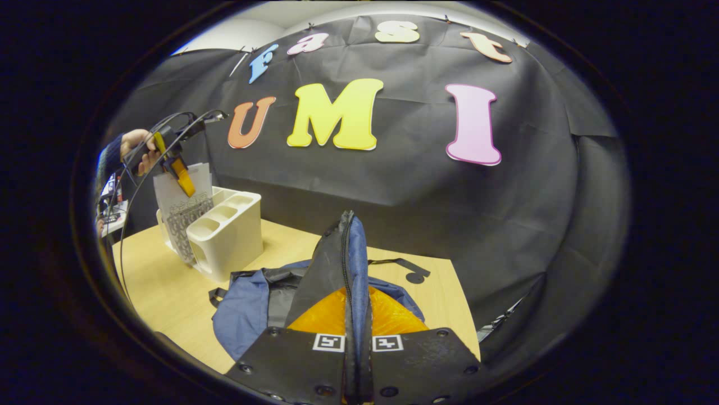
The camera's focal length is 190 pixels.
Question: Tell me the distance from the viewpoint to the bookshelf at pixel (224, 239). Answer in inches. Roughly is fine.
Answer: 13 in

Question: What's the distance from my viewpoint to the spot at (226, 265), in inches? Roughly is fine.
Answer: 13 in

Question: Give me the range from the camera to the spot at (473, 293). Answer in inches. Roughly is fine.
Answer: 21 in

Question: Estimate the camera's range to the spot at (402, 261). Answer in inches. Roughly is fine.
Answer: 22 in

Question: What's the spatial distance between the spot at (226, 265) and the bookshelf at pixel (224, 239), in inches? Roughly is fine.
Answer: 3 in

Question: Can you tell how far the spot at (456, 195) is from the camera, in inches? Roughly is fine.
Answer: 18 in

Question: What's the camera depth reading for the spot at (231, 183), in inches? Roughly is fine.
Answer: 31 in

